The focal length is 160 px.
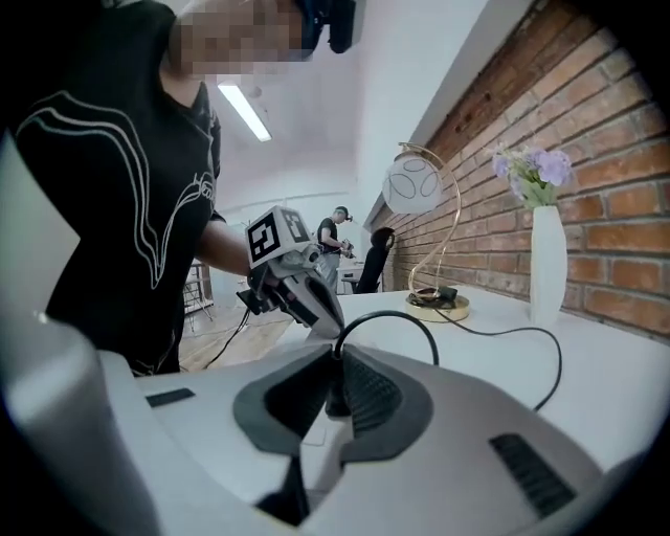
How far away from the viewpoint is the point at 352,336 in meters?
0.27

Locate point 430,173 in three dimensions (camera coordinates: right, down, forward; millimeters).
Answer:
(180, -181, 251)

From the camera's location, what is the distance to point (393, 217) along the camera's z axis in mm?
1441

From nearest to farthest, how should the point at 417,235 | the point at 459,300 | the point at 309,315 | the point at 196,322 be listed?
the point at 309,315 < the point at 459,300 < the point at 417,235 < the point at 196,322

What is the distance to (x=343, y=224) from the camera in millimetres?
2851

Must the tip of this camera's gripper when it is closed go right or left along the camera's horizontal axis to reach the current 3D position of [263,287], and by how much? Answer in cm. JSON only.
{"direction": "left", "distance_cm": 9.4}

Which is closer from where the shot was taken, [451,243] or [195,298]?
[451,243]

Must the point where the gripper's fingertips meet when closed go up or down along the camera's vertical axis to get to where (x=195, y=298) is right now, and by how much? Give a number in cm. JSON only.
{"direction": "down", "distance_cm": 60.5}

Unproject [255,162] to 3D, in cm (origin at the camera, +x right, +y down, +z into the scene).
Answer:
(-175.5, -228.0, 284.3)

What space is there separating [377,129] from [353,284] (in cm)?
155.2

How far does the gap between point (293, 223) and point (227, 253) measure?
0.14 meters

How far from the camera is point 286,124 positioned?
2.05 m

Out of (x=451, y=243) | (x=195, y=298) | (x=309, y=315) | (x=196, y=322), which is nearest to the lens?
(x=309, y=315)

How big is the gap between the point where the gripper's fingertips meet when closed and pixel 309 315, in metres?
0.09

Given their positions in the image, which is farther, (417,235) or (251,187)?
(251,187)

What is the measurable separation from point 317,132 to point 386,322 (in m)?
3.31

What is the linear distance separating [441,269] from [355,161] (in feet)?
9.62

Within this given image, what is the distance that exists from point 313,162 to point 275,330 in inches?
121.26

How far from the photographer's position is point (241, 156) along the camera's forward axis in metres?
2.82

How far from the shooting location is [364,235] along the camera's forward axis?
2797 millimetres

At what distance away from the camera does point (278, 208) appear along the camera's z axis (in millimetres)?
194

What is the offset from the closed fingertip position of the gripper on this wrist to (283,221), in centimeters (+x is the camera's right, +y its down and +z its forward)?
(-6.2, -11.2, 8.6)

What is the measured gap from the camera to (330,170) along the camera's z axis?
9.261 ft

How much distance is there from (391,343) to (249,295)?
0.24 meters

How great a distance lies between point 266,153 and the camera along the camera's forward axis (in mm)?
2811

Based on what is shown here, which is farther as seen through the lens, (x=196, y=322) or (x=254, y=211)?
(x=254, y=211)

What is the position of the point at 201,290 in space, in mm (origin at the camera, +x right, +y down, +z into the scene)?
(-2982, 504, 2842)
